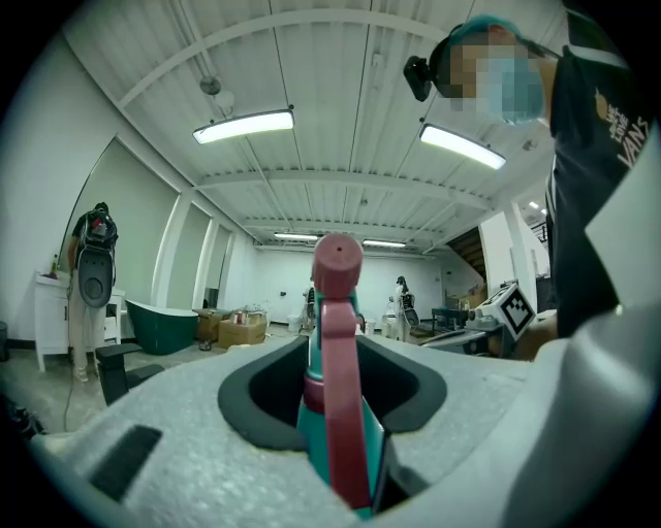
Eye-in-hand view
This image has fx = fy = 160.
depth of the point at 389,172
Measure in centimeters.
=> 211.6
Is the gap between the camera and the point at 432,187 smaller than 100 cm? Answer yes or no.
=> No
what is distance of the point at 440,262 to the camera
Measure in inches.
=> 200.5
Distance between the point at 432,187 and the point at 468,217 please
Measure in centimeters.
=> 165.8
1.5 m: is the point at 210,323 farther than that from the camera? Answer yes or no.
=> Yes
